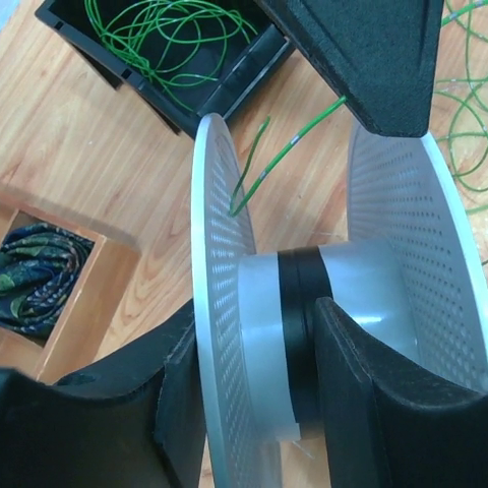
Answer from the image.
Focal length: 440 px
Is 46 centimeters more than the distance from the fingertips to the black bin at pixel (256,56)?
Yes
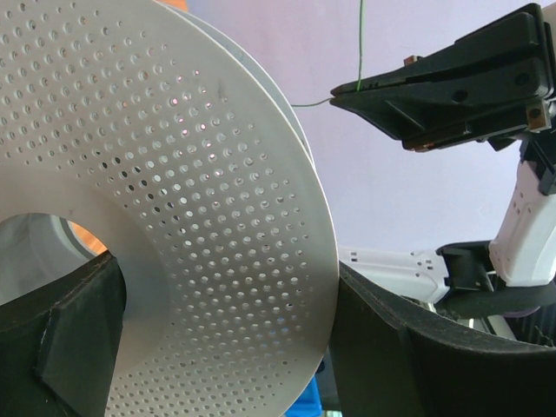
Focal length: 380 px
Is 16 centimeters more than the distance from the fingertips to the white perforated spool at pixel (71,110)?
Yes
